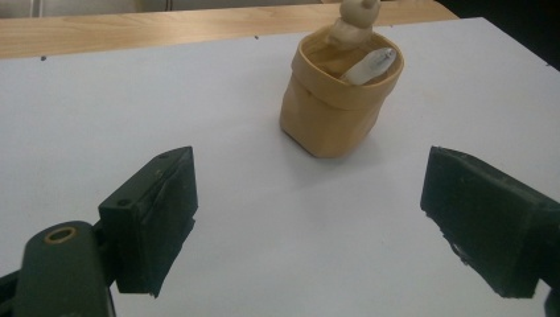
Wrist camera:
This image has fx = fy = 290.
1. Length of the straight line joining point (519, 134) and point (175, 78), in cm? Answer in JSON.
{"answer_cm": 35.7}
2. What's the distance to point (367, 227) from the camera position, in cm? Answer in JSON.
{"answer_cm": 20.1}
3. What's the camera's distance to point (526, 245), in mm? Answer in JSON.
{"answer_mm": 65}
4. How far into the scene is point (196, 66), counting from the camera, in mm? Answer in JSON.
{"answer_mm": 275}
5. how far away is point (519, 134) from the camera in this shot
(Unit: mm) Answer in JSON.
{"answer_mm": 302}
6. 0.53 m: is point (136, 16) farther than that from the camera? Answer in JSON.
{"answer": false}
